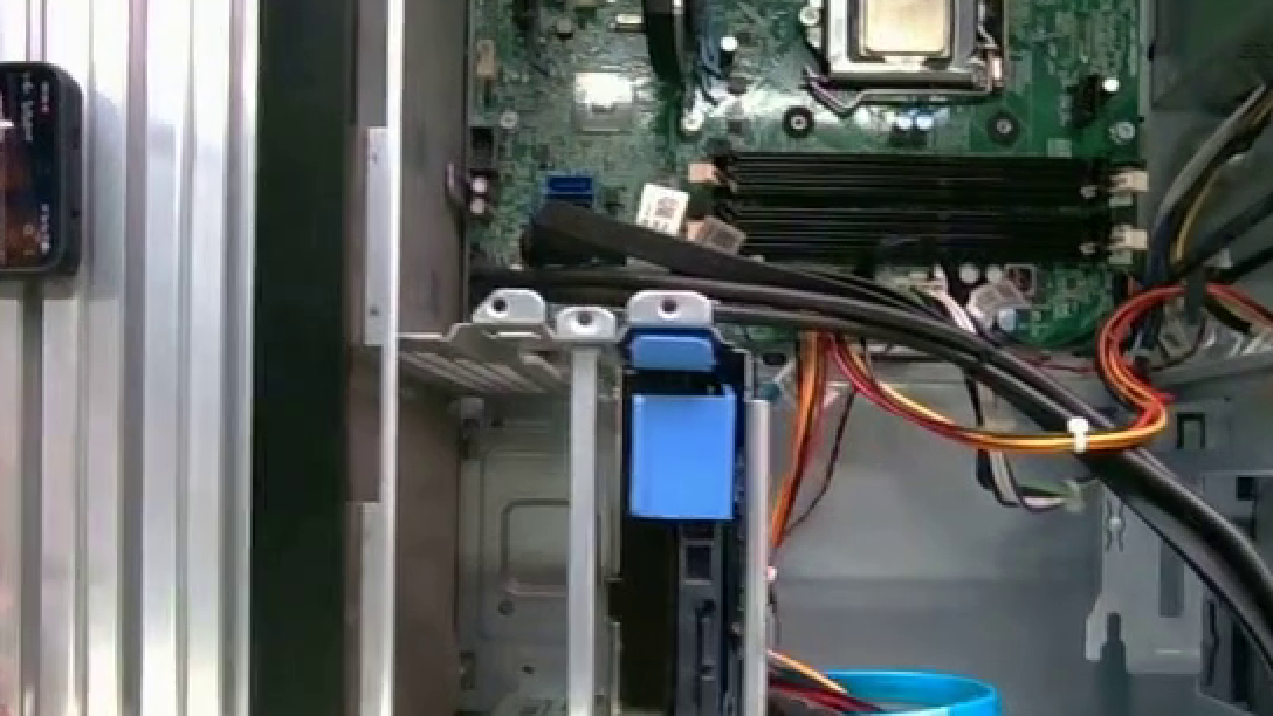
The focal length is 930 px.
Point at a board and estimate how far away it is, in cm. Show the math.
Position in the image: (567, 97)
Edges: (473, 87), (1140, 87)
Size in pixels = 1140 − 473 = 667 px
Real size ≈ 24.3 cm
Distance from the camera = focal length × real size ÷ size in pixels = 930 × 24.3 ÷ 667 = 33.9 cm
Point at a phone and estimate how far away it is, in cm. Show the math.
Position in the image: (5, 120)
Edges: (5, 64), (5, 277)
Size in pixels = 277 − 64 = 213 px
Real size ≈ 7.8 cm
Distance from the camera = focal length × real size ÷ size in pixels = 930 × 7.8 ÷ 213 = 34.1 cm
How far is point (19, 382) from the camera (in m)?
0.354
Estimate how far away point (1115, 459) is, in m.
0.254
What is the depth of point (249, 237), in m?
0.354
